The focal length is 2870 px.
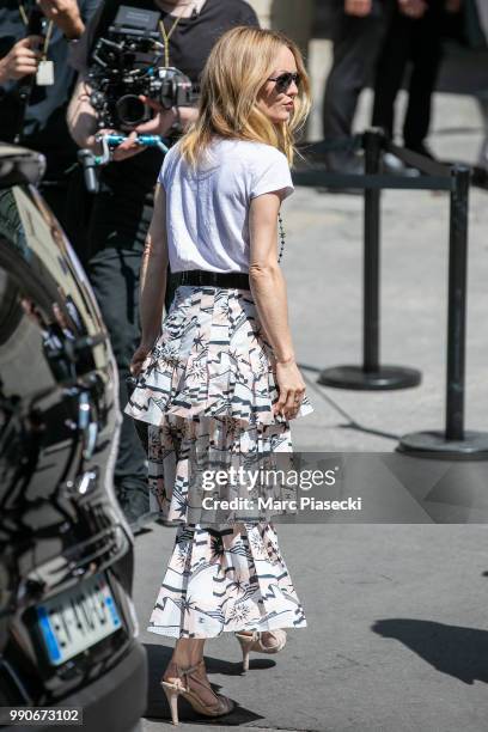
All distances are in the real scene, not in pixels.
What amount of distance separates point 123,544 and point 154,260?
217 centimetres

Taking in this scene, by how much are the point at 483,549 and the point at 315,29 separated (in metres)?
17.3

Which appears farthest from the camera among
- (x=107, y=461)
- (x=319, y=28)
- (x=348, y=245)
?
(x=319, y=28)

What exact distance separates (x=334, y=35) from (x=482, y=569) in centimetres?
1174

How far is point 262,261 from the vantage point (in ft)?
24.8

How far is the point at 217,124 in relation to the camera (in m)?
7.70

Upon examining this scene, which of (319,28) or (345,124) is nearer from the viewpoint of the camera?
(345,124)

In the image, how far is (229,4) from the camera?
32.6 ft

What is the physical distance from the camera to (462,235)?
11452mm

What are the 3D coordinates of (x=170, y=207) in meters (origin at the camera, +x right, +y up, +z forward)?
(-0.20, 0.43, 7.86)

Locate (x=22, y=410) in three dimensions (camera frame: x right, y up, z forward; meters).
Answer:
(-0.42, -0.09, 5.49)

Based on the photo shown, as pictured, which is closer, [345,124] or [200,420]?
[200,420]

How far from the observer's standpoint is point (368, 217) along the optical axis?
1384 centimetres

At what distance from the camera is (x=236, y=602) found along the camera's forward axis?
25.4ft

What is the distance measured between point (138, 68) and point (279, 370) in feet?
8.39

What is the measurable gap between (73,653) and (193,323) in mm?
2292

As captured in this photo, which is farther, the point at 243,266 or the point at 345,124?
the point at 345,124

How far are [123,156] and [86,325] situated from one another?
13.2ft

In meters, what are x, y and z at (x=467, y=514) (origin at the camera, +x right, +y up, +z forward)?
(0.83, -0.56, 10.72)

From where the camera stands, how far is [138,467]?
1063 centimetres

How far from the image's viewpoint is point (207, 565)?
771 centimetres

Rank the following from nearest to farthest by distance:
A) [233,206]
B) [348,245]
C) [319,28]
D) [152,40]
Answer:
[233,206], [152,40], [348,245], [319,28]

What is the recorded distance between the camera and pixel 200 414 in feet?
25.3
